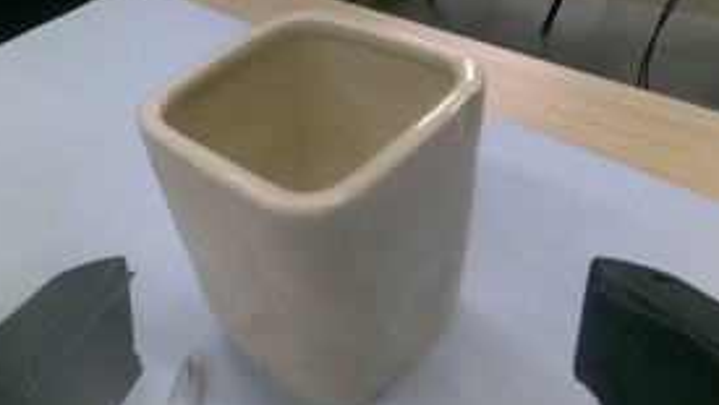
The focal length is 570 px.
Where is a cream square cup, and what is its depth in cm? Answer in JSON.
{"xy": [325, 212], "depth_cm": 13.0}
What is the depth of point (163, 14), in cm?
46.1
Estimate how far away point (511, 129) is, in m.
0.308
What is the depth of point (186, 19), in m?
0.450
